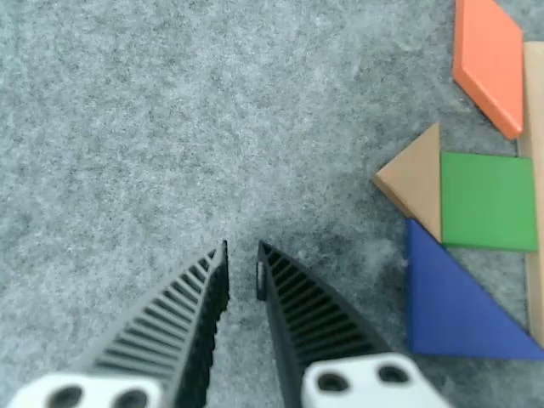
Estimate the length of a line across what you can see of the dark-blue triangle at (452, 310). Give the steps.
Actual span ≈ 3.4 cm
Edges: (413, 350), (479, 285)
Span in pixels = √((479 - 413)² + (350 - 285)²) = 93 px
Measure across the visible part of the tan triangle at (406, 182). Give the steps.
Actual span ≈ 2.4 cm
Edges: (375, 183), (439, 182)
Span in pixels = √((439 - 375)² + (183 - 182)²) = 64 px
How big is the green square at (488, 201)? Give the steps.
Actual span ≈ 3.4 cm
Edges: (441, 199), (535, 204)
Span in pixels = √((535 - 441)² + (204 - 199)²) = 94 px
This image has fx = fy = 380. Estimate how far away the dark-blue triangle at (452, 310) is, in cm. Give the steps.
Depth = focal length × actual span / span in pixels = 380 × 3.4 / 93 = 13.9 cm
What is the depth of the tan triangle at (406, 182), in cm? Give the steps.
Depth = focal length × actual span / span in pixels = 380 × 2.4 / 64 = 14.2 cm
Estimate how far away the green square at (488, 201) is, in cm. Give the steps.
Depth = focal length × actual span / span in pixels = 380 × 3.4 / 94 = 13.7 cm
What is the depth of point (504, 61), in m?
0.156
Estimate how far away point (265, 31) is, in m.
0.172
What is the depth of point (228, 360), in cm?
14.3
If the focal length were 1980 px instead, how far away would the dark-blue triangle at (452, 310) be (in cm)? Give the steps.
Depth = focal length × actual span / span in pixels = 1980 × 3.4 / 93 = 72.4 cm
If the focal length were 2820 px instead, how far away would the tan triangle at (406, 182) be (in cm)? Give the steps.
Depth = focal length × actual span / span in pixels = 2820 × 2.4 / 64 = 105.8 cm
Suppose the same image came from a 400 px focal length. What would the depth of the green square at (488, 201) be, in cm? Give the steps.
Depth = focal length × actual span / span in pixels = 400 × 3.4 / 94 = 14.5 cm
